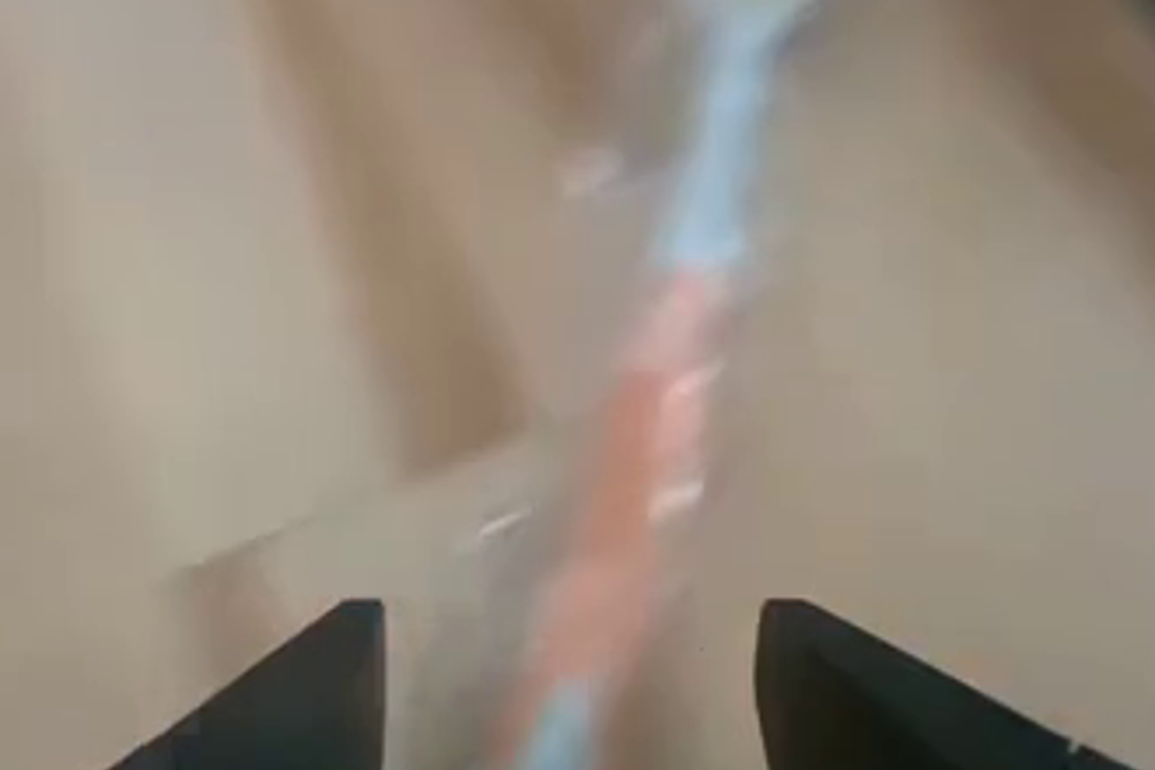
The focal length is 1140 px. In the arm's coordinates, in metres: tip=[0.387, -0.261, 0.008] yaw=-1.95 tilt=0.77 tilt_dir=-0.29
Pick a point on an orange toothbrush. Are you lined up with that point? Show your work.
Orange toothbrush: pixel (628, 474)
Where the gripper would land, going straight down: (592, 680)
Offset right in the picture ~ 0.005 m
Offset up in the picture ~ 0.022 m
Picture right, in the arm's axes = (cos(yaw), sin(yaw)) = (cos(-1.95), sin(-1.95)) = (-0.370, -0.929)
Picture up, in the arm's axes = (-sin(yaw), cos(yaw)) = (0.929, -0.370)
Move = offset right * picture right + offset up * picture up = 0.005 * (-0.370, -0.929) + 0.022 * (0.929, -0.370) = (0.019, -0.013) m
New position = tip + move = (0.387, -0.261) + (0.019, -0.013) = (0.406, -0.274) m
Length of the move = sqrt(0.019**2 + (-0.013)**2) = 0.023 m
Lined up (within 0.02 m)? 0.023 >= 0.02, so no
